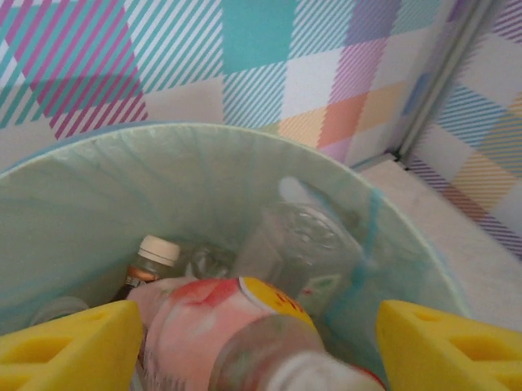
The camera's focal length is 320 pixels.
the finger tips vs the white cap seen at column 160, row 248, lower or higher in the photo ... lower
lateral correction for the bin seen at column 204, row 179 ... 4 centimetres left
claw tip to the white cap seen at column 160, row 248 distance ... 17 centimetres
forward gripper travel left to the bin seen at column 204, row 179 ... 15 centimetres
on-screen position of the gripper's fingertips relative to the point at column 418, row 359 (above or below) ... above
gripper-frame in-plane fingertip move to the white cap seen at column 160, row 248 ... 7 centimetres left and 7 centimetres down
